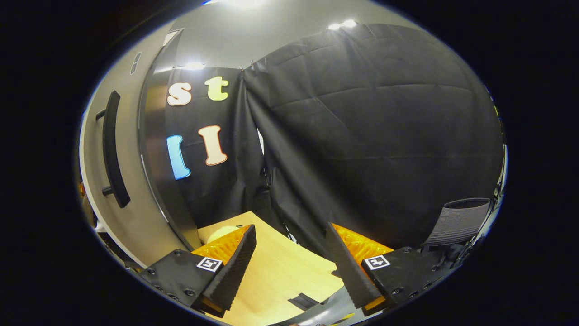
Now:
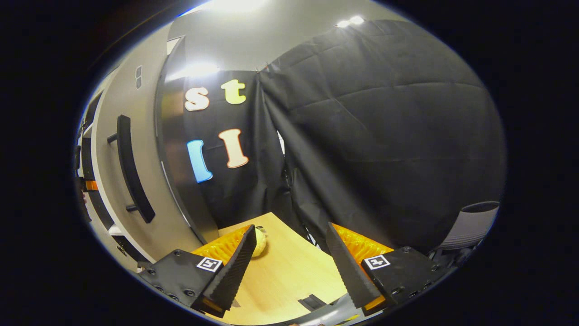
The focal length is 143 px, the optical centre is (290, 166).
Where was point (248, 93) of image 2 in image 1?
[231, 90]
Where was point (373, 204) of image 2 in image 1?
[354, 201]
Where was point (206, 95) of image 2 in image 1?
[189, 90]
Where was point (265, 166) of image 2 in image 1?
[244, 164]
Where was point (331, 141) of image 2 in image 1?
[311, 140]
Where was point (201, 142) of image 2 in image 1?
[180, 138]
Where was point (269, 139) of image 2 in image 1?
[249, 137]
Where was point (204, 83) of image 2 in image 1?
[188, 79]
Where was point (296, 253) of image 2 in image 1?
[279, 252]
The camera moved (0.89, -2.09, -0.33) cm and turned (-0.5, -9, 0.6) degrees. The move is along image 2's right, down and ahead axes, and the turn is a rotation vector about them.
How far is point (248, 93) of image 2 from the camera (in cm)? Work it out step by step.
Same point in image 1: (231, 90)
Lens distortion: too large to triangulate
Estimated depth ≈ 104.3 cm
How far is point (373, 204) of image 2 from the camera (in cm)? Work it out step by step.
Same point in image 1: (354, 201)
Lens distortion: too large to triangulate
Estimated depth ≈ 58.8 cm
